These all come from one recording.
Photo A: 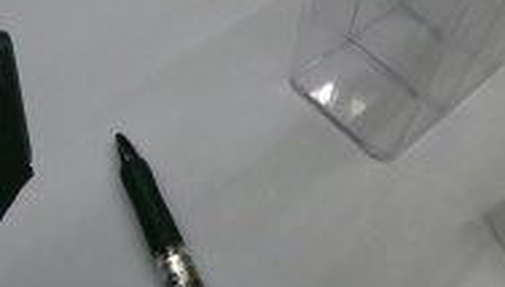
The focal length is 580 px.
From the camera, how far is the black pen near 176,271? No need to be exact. 203 millimeters
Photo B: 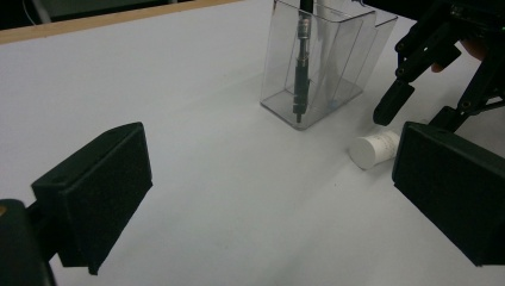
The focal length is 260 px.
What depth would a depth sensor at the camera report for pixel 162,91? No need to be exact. 278 millimeters
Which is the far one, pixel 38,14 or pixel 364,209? Pixel 38,14
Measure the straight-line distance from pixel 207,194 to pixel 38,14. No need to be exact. 1705 millimeters
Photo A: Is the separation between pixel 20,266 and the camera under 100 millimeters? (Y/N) N
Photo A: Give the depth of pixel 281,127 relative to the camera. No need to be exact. 253 millimeters
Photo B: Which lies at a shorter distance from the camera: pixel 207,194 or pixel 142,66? Pixel 207,194
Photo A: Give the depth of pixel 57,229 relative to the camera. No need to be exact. 220 millimeters
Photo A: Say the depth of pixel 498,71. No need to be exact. 280 millimeters
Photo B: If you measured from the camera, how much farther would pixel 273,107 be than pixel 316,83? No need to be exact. 49 millimeters
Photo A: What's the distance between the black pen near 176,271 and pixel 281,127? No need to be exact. 80 millimeters
